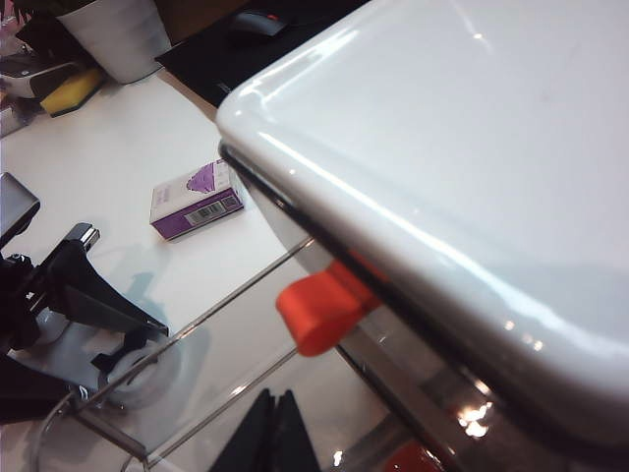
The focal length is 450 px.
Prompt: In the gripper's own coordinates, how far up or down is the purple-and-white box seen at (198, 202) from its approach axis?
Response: 8.7 centimetres down

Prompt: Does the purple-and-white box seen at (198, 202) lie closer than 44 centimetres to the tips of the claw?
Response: yes

